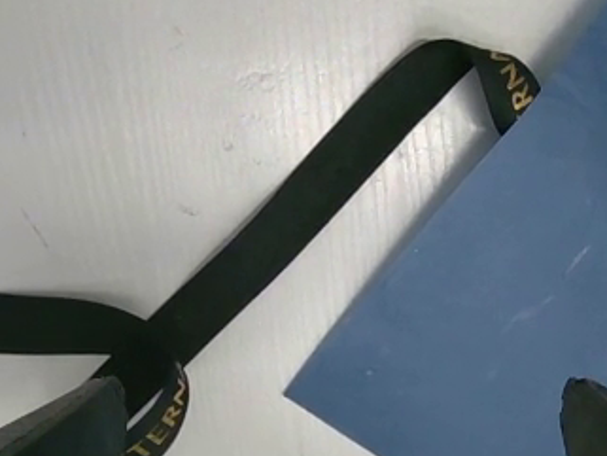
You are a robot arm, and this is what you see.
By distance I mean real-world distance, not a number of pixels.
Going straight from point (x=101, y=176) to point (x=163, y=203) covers 2.5 centimeters.
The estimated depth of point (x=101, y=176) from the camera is 28.9 centimeters.
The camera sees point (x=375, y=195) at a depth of 30.8 centimeters.
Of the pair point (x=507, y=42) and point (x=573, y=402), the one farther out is point (x=507, y=42).
